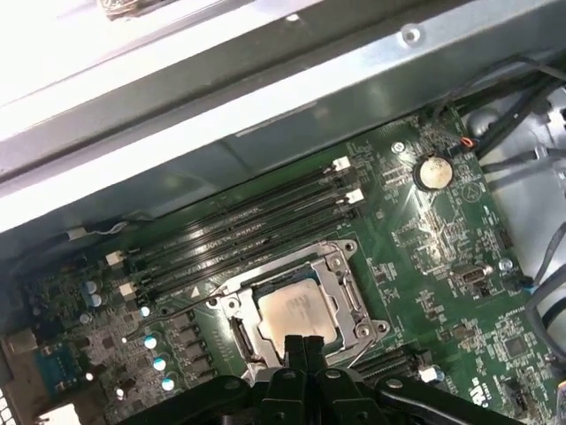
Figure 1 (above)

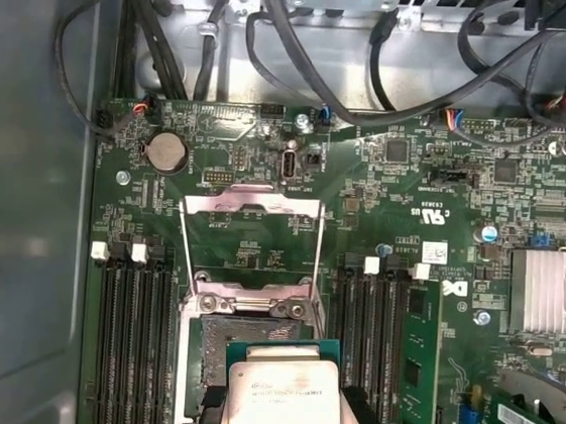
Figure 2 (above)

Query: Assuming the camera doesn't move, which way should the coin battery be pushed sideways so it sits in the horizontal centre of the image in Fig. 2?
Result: right
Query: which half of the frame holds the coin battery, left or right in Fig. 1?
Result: right
